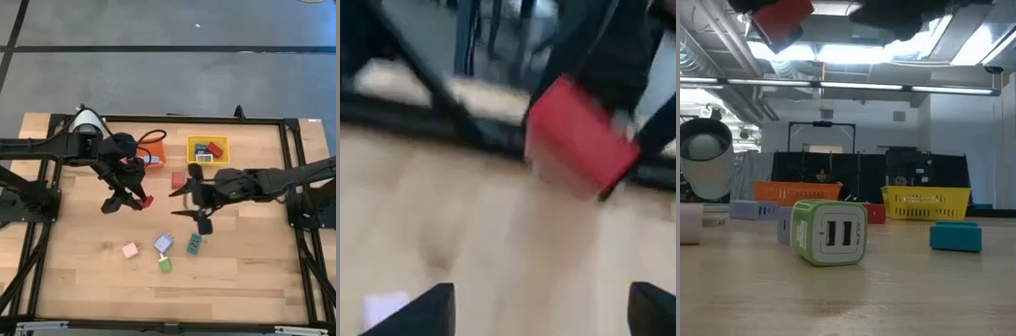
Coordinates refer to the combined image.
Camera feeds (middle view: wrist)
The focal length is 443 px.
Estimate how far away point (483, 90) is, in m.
0.706
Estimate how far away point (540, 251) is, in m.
0.461
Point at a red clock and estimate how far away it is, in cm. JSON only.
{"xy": [580, 135], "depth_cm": 14.1}
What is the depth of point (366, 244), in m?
0.433
